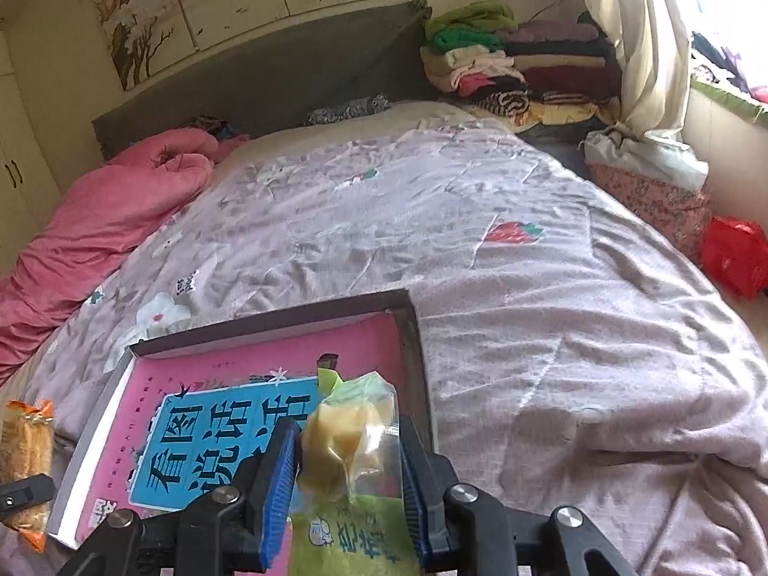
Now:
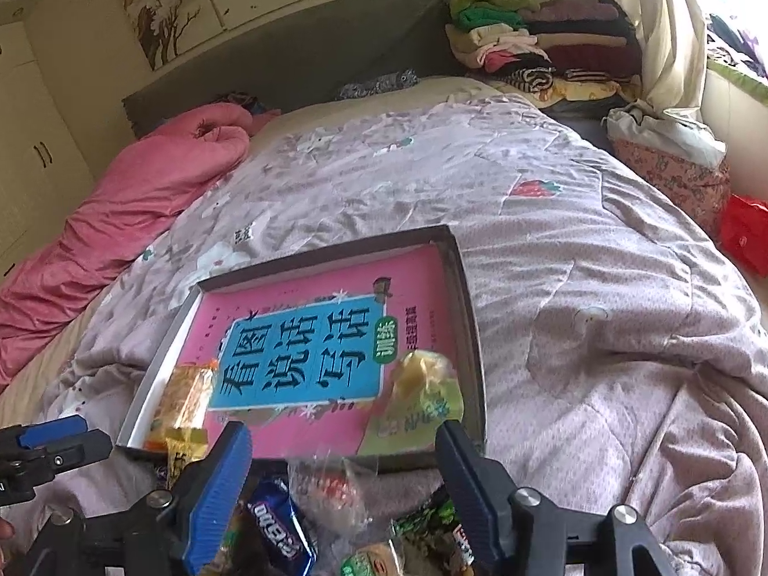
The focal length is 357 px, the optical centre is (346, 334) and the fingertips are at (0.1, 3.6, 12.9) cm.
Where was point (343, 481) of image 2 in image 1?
out of view
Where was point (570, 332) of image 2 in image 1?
[556, 437]
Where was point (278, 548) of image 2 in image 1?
out of view
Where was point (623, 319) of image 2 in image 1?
[622, 418]
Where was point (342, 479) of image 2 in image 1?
out of view
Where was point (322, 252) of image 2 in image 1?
[262, 319]
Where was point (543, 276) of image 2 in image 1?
[524, 355]
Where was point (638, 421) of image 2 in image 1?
[630, 540]
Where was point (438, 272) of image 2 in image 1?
[394, 350]
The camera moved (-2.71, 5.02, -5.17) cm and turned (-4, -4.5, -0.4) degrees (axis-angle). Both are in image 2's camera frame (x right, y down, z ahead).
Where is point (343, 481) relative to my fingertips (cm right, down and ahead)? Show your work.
In image 1: out of view, so can't triangulate
Depth by eye ≈ 18.1 cm
Right of the camera ≈ -0.1 cm
Down from the camera ≈ 8.0 cm
From the fingertips = (right, down, depth) - fingertips = (-0.1, 8.0, 18.1) - (0.1, 3.6, 12.9) = (-0.2, 4.4, 5.2) cm
Would closing now pinch that exact spot? no
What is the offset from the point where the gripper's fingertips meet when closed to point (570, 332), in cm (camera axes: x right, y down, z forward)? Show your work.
In image 1: (556, 437)
Lens distortion: too large to triangulate
Depth by eye ≈ 22.3 cm
Right of the camera ≈ 16.4 cm
Down from the camera ≈ -0.1 cm
From the fingertips = (right, down, depth) - fingertips = (16.4, -0.1, 22.3) - (0.1, 3.6, 12.9) = (16.3, -3.7, 9.4) cm
Would closing now pinch that exact spot? no
